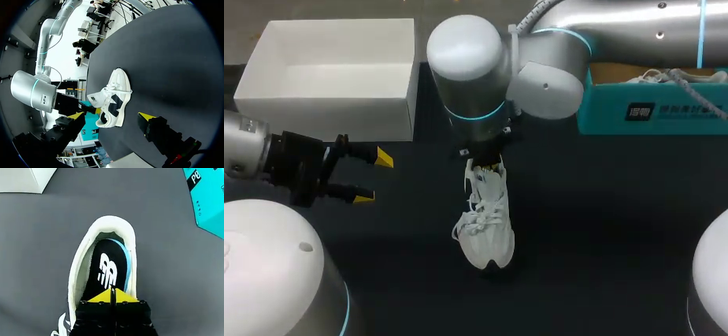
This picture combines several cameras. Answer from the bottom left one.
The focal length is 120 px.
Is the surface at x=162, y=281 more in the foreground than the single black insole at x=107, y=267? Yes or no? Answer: no
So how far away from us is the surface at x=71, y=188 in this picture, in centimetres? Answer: approximately 24.0 cm
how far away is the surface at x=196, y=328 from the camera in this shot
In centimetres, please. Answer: approximately 21.7 cm
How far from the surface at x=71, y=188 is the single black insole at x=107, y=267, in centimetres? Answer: approximately 21.4 cm
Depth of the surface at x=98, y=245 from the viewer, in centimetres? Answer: approximately 13.7 cm
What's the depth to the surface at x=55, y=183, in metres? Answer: approximately 0.236 m
